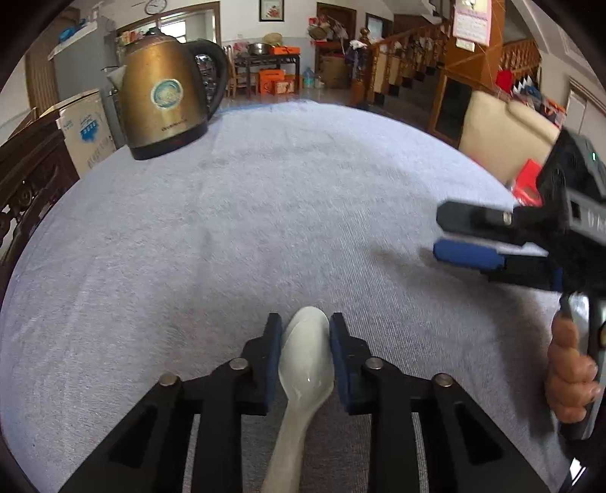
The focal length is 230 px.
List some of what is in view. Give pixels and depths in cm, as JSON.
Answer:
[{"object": "brassy electric kettle", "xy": [163, 99], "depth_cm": 23.8}, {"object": "nubby grey tablecloth", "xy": [265, 228], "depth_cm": 19.0}]

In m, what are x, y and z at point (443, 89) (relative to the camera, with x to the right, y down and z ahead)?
(1.249, -1.514, 1.353)

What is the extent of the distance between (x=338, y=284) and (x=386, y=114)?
2881 millimetres

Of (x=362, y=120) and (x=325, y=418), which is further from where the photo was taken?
(x=362, y=120)

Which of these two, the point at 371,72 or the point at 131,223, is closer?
the point at 131,223

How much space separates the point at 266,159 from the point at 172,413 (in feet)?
0.91

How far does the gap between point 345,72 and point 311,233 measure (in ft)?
15.70

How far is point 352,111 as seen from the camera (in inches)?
17.37

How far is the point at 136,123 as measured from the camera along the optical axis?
0.25 metres

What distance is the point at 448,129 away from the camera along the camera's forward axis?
157.7 cm

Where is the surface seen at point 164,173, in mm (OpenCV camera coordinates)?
(-185, -117, 257)

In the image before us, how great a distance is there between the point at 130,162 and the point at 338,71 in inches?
185.58

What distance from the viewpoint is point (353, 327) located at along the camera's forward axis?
137 mm

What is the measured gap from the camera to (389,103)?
226.6 cm

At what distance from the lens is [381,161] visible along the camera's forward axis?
0.910ft

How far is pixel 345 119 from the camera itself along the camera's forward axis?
392 millimetres

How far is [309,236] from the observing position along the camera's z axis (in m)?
0.18

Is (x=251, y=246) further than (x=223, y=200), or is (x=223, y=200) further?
(x=223, y=200)
